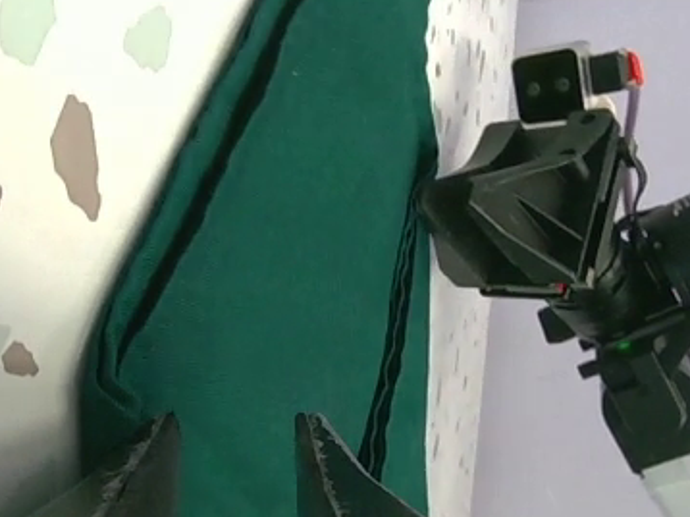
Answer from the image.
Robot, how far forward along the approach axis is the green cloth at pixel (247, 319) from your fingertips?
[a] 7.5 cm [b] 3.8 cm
[b] 3.8 cm
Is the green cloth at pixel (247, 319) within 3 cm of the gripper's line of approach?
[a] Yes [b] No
[a] Yes
